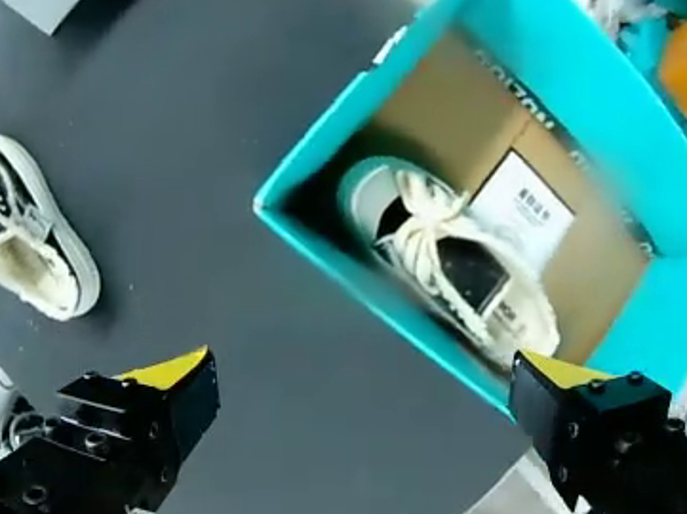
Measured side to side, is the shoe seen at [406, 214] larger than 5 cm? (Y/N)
Y

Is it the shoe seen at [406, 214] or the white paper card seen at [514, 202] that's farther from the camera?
The white paper card

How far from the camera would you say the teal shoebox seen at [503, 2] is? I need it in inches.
About 12.5 in

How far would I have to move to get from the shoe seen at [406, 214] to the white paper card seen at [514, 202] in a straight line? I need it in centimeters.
About 14.9 cm

